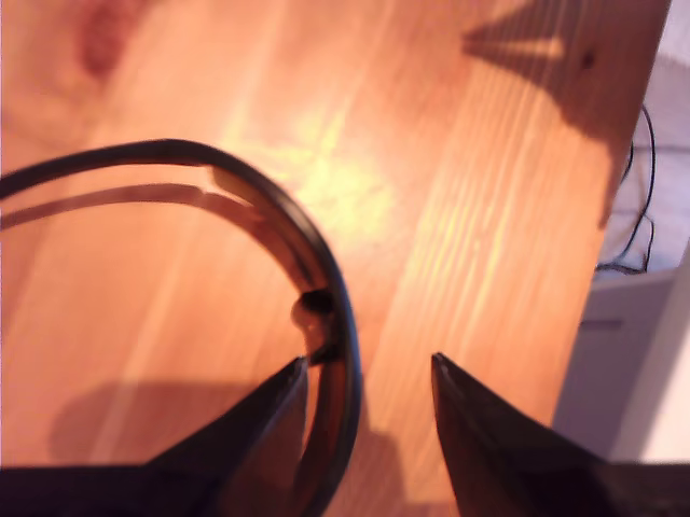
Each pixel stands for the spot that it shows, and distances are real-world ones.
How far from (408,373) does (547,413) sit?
0.066m

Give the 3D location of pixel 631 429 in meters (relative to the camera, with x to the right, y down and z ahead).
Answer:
(0.130, 0.077, 0.229)

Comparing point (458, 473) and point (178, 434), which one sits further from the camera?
point (178, 434)

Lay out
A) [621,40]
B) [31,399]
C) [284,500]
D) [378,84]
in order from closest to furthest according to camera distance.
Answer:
1. [284,500]
2. [31,399]
3. [378,84]
4. [621,40]

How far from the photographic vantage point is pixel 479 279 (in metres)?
0.218

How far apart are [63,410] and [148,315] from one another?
48 mm

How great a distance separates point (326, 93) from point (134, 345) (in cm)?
13.2

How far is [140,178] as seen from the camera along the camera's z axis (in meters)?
0.200

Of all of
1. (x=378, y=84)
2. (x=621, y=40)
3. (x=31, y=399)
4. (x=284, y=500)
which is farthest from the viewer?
(x=621, y=40)

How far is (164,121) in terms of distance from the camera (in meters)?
0.203

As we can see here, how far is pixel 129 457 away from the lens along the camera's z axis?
192mm

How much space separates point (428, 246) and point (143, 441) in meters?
0.141

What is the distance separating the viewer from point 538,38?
0.757 ft

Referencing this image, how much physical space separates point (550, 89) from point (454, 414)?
18.2cm

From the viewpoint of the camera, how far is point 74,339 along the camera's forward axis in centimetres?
19.2

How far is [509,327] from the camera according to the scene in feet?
0.716

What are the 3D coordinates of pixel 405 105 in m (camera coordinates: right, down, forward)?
(0.024, -0.071, 0.219)

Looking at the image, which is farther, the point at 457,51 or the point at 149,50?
the point at 457,51

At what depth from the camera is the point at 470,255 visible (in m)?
0.218

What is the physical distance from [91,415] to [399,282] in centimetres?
13.4

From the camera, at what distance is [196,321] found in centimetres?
19.9

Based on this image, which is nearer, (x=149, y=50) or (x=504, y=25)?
(x=149, y=50)

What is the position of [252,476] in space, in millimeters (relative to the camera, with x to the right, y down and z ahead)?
(-18, 38, 87)
